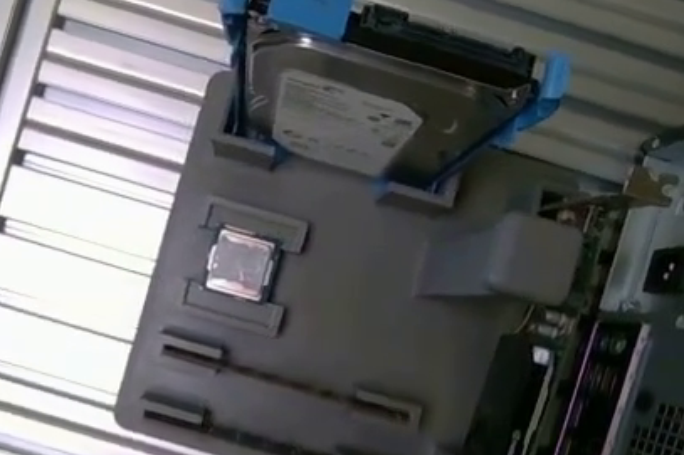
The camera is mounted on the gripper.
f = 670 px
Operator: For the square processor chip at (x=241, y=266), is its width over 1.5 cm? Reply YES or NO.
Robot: YES
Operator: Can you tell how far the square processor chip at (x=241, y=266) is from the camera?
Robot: Roughly 35.5 cm from the viewpoint.
